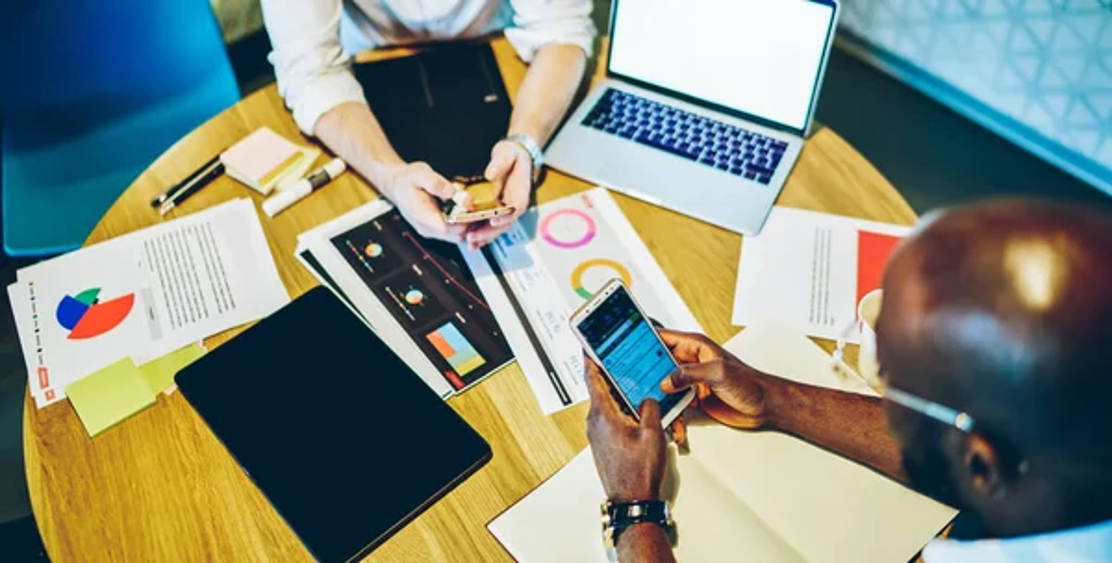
Which object, the document with pie chart @ (141, 297) or the eyeglasses @ (912, 399), has the longer longest side?

That would be the document with pie chart.

Depth of the document with pie chart @ (141, 297) from the viewer?

Maybe 1.23 m.

Figure out the length of the laptop keyboard @ (688, 136).

I'd guess 0.23 m.

Farther one, the eyeglasses @ (912, 399) or the laptop keyboard @ (688, 136)?

The laptop keyboard is deeper.

